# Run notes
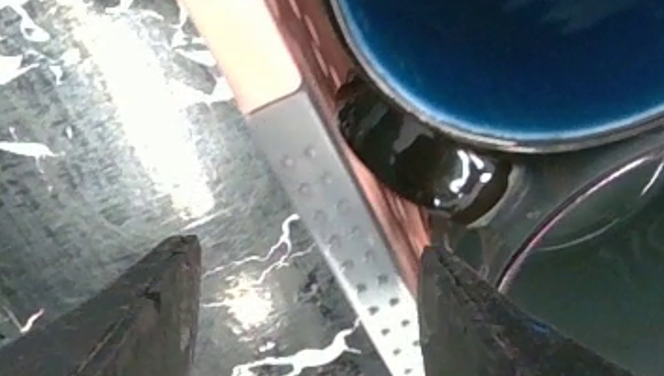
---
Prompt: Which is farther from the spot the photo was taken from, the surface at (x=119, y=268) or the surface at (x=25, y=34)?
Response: The surface at (x=119, y=268), it's more distant.

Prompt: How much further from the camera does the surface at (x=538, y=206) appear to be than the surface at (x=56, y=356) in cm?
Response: by 5.8 centimeters

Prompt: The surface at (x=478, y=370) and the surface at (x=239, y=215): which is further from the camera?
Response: The surface at (x=239, y=215) is deeper.

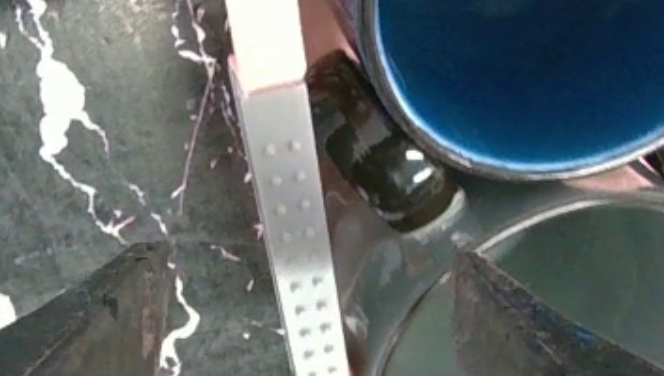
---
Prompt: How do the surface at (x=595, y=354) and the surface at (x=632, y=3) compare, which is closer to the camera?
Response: The surface at (x=595, y=354) is nearer.

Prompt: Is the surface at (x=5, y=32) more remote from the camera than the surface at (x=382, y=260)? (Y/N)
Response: Y.

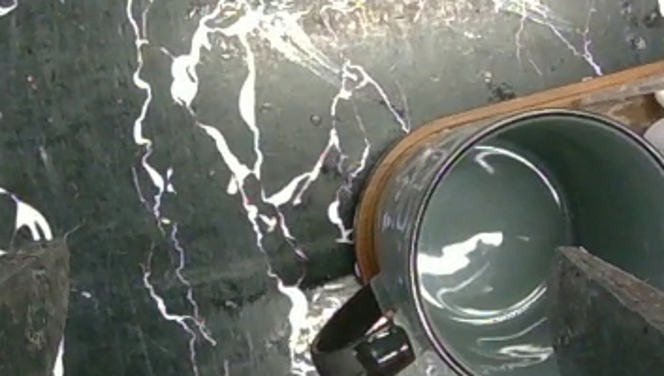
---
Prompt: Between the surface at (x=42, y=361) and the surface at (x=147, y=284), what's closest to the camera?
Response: The nearer one is the surface at (x=42, y=361).

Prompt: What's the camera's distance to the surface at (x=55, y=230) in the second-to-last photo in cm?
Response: 22.8 centimeters or so.

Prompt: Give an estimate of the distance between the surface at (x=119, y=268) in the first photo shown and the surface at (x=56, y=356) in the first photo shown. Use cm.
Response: roughly 15.5 centimeters

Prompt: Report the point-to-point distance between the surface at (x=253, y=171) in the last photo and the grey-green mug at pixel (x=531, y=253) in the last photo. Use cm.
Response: The distance is about 11.9 centimeters.

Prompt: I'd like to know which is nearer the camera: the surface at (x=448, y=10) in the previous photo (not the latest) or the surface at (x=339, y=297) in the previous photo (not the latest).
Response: The closer one is the surface at (x=339, y=297) in the previous photo (not the latest).

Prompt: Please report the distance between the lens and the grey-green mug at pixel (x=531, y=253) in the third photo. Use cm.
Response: Its depth is about 32.3 centimeters.

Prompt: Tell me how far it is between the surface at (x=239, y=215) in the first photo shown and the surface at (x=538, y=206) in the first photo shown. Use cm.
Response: Somewhere around 11.2 centimeters.

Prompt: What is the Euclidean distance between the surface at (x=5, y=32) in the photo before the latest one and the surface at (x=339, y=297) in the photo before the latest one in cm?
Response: It's about 10.4 centimeters.

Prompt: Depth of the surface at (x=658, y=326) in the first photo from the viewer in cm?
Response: Close to 21.6 centimeters.

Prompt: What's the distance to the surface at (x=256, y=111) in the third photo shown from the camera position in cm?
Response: Maybe 34.7 centimeters.

